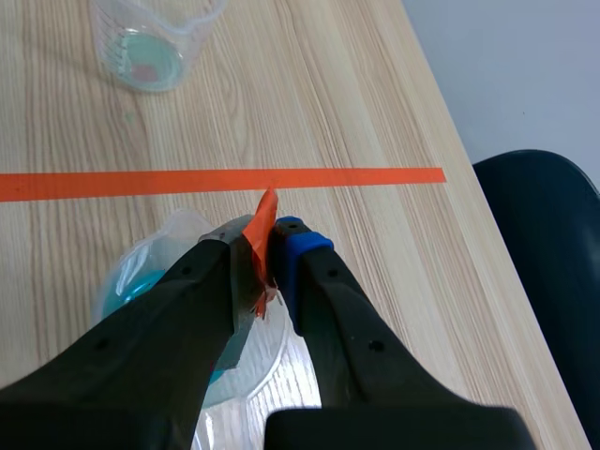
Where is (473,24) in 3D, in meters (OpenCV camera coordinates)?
(0.378, -0.446, 0.817)

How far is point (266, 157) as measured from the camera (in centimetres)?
34.1

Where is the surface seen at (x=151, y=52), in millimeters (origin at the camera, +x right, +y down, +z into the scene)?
(-111, -123, 262)

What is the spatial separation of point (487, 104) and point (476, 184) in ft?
1.970

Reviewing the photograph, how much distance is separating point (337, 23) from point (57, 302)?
43.2cm

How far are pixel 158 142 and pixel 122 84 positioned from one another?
0.193 ft

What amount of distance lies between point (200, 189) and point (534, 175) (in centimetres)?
42.4

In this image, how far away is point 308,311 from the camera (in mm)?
99

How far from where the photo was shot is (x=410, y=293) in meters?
0.364

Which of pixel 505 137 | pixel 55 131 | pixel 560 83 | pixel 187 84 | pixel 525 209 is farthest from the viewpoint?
pixel 505 137

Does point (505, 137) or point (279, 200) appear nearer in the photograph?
point (279, 200)

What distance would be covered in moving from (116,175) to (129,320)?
9.28 inches

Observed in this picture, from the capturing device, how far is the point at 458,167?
0.478 meters

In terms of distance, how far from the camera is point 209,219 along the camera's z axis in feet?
0.965

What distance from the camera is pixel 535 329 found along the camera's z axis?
1.433ft

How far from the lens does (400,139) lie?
442 mm

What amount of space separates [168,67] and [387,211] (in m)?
0.246

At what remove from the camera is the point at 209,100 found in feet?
1.096

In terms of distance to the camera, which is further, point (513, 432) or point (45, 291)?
point (45, 291)

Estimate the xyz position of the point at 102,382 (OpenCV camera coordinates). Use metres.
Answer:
(-0.031, 0.024, 0.055)

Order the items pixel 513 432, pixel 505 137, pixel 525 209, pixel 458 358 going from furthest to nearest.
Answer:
pixel 505 137 → pixel 525 209 → pixel 458 358 → pixel 513 432

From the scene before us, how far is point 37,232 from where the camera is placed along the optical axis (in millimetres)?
237

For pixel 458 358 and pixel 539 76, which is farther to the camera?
pixel 539 76
